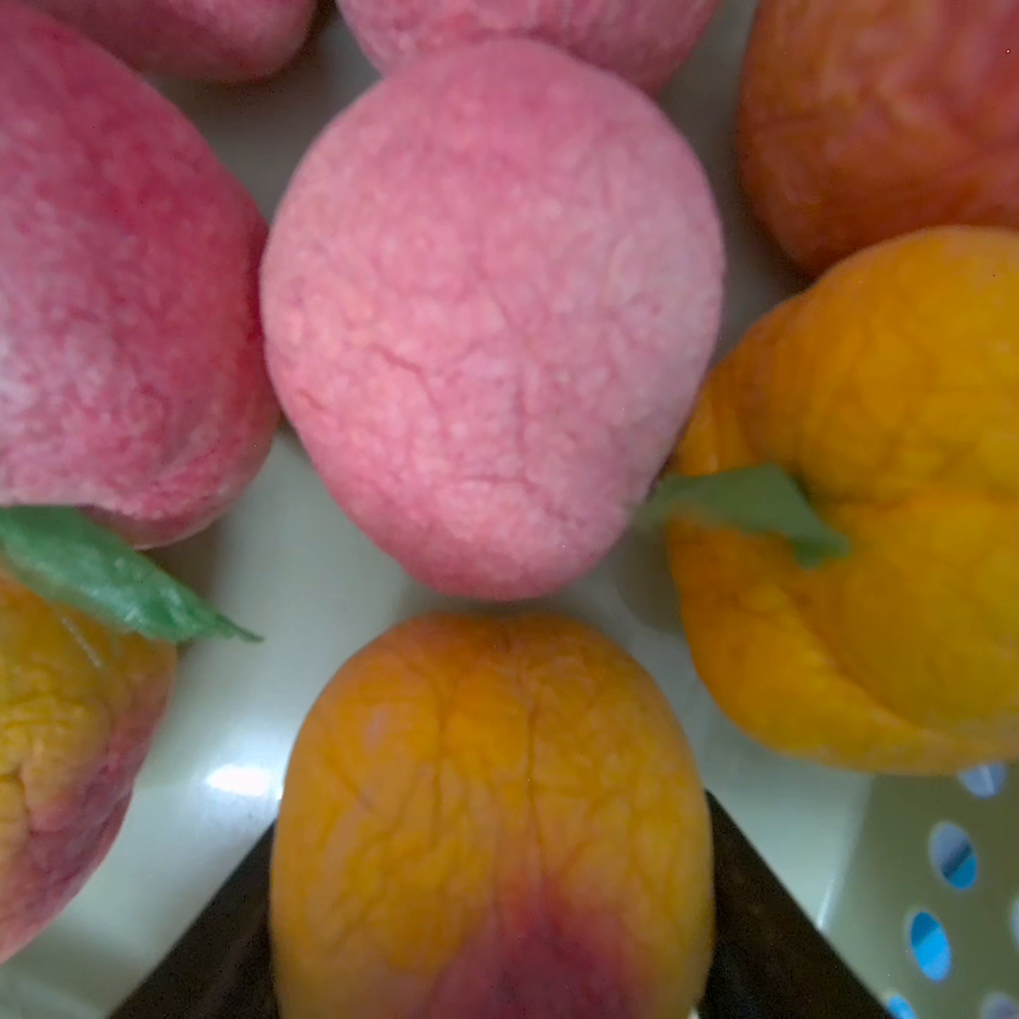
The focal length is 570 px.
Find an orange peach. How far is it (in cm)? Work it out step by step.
Position in the image: (483, 794)
Edges: (279, 815), (707, 815)
Size in the image = 707 - 279 = 428 px
Actual size ~ 5.1 cm
Depth = focal length * actual size / size in the image = 570 * 5.1 / 428 = 6.8 cm
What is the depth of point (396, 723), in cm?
6.8
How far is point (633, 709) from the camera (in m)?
0.073
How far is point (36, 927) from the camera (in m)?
0.086
